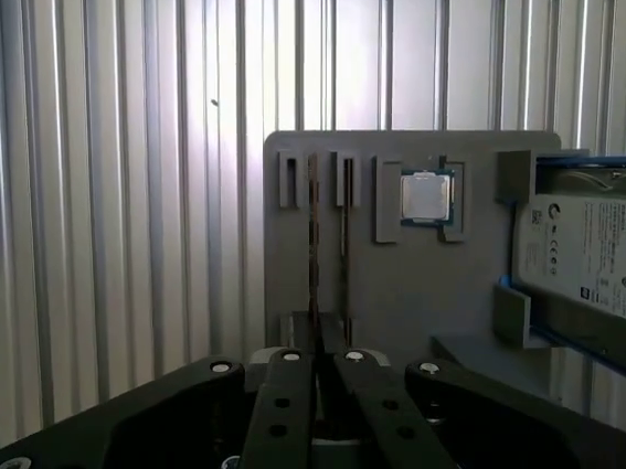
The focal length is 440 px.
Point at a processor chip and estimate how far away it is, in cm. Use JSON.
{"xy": [426, 190], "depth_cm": 28.8}
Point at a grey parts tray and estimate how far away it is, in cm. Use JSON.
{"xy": [421, 281], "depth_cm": 30.2}
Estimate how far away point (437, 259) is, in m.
0.301
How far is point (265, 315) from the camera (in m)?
0.305
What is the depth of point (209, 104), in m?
0.294
